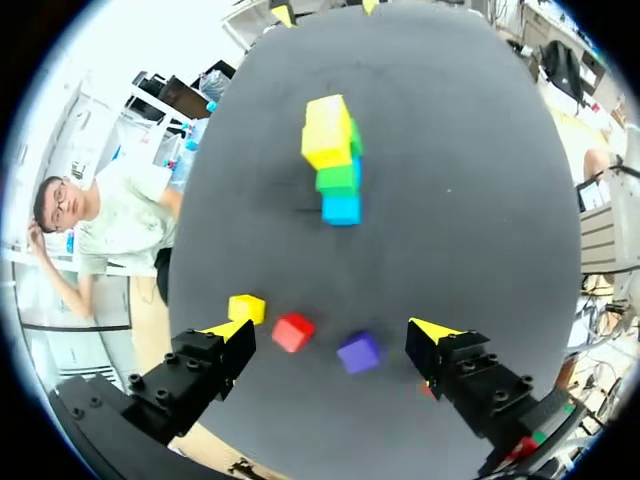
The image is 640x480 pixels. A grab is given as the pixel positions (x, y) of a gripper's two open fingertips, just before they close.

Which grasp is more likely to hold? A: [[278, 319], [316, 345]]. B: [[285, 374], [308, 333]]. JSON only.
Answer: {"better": "A", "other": "finger_hits_object"}

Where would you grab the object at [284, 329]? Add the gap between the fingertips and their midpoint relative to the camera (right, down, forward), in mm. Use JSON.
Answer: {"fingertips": [[270, 325], [326, 333]], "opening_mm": 73, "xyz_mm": [-37, 96, 223]}

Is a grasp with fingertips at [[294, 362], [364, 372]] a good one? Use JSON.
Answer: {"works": false, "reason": "slips"}

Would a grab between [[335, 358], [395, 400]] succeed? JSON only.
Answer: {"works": false, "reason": "slips"}

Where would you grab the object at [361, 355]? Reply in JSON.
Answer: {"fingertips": [[325, 344], [403, 350]]}

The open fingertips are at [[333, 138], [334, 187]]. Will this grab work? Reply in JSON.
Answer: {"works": false, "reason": "finger_hits_object"}

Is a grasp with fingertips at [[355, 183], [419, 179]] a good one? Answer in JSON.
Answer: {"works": false, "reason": "misses"}

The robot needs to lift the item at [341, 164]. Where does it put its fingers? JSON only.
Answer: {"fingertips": [[305, 161], [365, 155]]}

